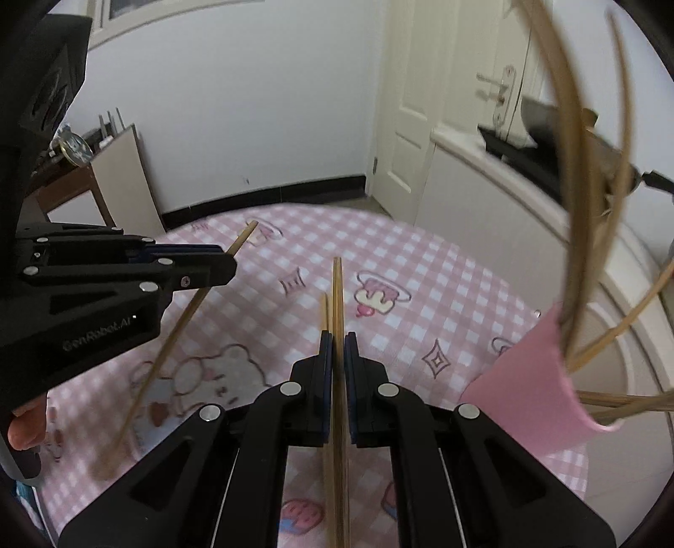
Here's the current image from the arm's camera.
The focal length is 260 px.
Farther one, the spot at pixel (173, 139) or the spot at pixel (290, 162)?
the spot at pixel (290, 162)
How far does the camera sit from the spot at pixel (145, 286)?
6.9 cm
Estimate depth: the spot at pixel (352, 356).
9.9 cm
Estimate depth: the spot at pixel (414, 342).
19.9 cm
